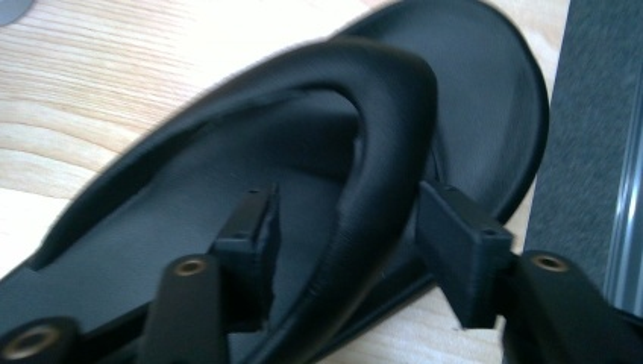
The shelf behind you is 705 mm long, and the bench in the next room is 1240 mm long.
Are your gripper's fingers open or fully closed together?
They are open, with a gap between them.
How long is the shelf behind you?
705 mm
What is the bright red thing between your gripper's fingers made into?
It's black, not red; it's a flip-flop strap.
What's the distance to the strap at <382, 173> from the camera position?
8.9 cm
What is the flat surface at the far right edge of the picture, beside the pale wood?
A dark grey, speckled surface with a metallic edge.
